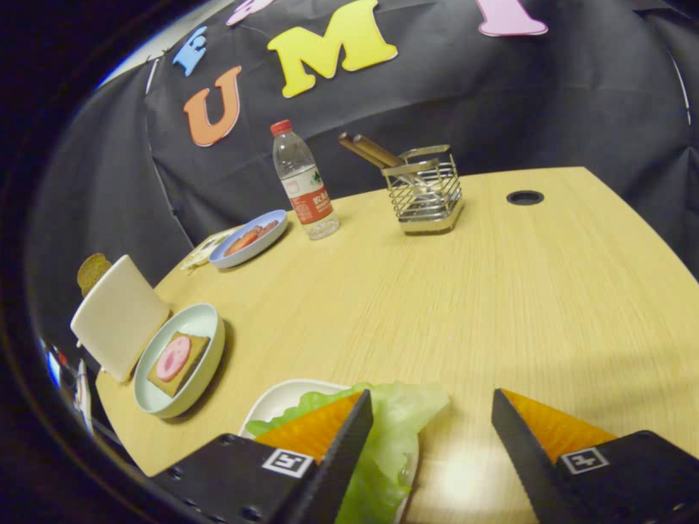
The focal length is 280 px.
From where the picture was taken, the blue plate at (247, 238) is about 58 cm away.
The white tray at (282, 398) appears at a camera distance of 19 cm.
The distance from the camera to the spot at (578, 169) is 37 cm.
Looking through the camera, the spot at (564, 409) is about 10 cm away.
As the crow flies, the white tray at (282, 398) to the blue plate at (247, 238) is 46 cm.
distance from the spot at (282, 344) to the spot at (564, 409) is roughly 26 cm
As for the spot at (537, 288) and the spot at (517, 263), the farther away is the spot at (517, 263).
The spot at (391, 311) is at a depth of 25 cm.
